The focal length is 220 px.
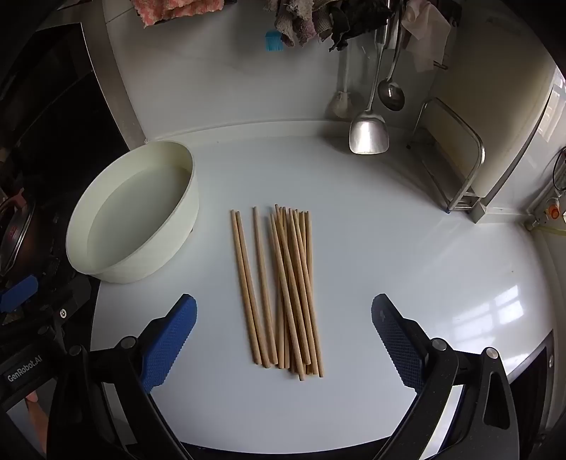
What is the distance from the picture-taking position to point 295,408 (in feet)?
0.663

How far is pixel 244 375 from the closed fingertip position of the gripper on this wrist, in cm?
16.5

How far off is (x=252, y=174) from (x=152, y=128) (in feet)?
0.993

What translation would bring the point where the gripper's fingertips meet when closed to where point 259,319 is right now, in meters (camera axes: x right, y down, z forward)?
(-0.032, 0.061, 0.130)

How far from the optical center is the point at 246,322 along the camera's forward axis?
260 millimetres

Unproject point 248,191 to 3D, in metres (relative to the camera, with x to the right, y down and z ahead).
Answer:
(-0.063, -0.088, 0.374)

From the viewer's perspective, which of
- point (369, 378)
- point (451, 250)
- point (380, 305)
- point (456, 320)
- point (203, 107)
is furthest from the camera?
point (203, 107)

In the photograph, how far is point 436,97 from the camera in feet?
1.002

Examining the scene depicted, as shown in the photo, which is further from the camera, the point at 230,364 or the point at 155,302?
the point at 155,302

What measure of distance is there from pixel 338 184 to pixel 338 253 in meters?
0.140

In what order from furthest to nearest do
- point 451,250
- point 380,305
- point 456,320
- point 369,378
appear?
point 451,250 → point 456,320 → point 369,378 → point 380,305

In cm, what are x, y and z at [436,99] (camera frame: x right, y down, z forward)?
(31.4, -29.3, 29.3)

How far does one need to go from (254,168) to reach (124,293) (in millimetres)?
328

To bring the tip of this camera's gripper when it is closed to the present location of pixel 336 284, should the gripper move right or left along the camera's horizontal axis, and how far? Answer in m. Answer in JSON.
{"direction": "right", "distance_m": 0.069}

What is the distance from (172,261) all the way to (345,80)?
1.537ft

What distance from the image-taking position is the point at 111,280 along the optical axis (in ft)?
0.797

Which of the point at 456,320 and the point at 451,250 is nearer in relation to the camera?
the point at 456,320

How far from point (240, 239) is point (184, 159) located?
0.198 meters

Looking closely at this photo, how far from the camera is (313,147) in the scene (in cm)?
43.8

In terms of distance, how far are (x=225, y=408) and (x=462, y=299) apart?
0.379 metres

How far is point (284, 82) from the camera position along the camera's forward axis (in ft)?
1.187

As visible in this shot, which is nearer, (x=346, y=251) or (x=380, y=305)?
(x=380, y=305)

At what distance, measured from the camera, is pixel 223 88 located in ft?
1.188

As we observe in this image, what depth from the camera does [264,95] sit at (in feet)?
1.267

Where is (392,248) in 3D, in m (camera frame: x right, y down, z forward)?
(0.168, 0.010, 0.310)

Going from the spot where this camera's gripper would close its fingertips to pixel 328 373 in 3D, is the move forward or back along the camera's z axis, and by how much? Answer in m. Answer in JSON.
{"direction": "forward", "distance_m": 0.094}

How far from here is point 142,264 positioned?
246mm
